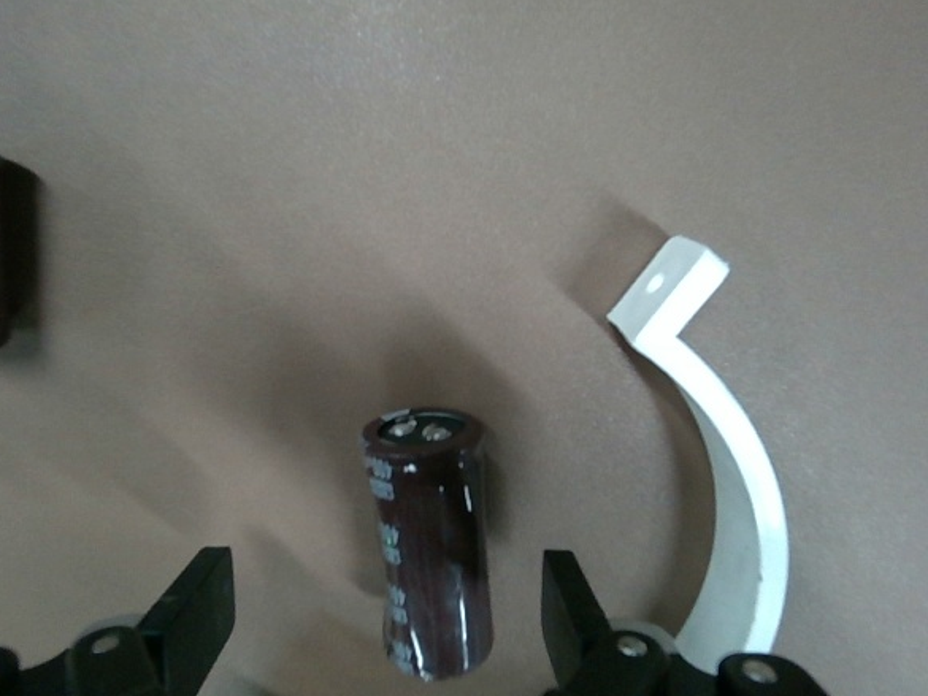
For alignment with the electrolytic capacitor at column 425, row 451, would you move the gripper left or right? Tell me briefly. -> My answer: right.
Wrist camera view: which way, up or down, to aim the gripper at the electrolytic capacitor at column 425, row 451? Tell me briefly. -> Shift up.
